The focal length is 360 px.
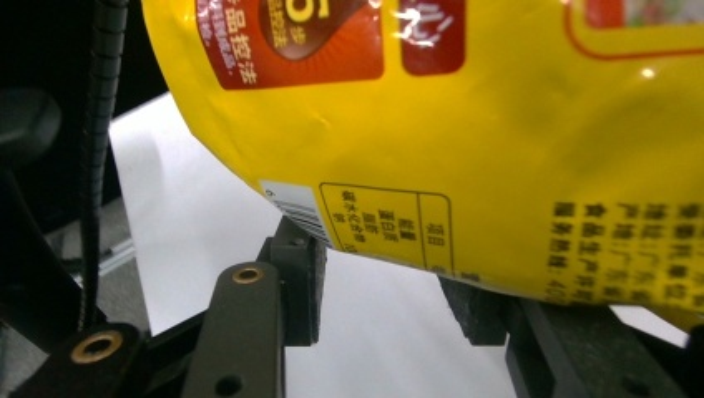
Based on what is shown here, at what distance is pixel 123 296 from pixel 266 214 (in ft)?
3.542

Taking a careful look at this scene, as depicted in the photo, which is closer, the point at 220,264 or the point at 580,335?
the point at 580,335

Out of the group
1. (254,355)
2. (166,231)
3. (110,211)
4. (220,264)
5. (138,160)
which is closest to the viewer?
(254,355)

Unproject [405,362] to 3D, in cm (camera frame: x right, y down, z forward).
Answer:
(2.5, 7.5, 16.5)

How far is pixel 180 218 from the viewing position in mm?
263

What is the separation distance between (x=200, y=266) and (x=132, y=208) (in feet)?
0.324

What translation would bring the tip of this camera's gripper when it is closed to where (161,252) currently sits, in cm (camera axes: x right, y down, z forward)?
(-13.8, 3.1, 13.2)

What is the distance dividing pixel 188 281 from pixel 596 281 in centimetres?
22.4

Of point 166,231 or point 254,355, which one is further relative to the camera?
point 166,231

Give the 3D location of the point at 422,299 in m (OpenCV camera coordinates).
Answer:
(0.036, 0.051, 0.183)

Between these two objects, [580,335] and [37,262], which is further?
[37,262]

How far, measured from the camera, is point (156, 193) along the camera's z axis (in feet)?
0.943

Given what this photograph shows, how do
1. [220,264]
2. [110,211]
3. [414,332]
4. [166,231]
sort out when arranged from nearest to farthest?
[414,332] < [220,264] < [166,231] < [110,211]

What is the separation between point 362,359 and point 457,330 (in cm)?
4.6

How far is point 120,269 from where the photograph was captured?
45.47 inches

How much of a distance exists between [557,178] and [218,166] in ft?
0.913

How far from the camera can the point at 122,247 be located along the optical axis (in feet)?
3.993

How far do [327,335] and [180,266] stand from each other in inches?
4.53

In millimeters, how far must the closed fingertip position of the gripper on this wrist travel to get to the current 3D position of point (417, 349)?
87

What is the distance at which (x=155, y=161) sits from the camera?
1.036 feet

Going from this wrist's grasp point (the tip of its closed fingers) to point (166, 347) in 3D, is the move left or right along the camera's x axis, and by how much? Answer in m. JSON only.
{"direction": "left", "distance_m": 0.041}

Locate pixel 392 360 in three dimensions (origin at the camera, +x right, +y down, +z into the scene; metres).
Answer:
(0.019, 0.075, 0.167)

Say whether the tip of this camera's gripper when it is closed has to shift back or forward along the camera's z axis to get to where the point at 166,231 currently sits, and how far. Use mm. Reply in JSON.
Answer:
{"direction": "forward", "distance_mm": 144}

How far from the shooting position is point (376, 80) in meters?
0.049

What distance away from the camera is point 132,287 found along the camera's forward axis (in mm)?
1091

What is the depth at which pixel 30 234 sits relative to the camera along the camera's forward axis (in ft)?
0.878

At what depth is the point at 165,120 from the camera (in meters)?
0.359
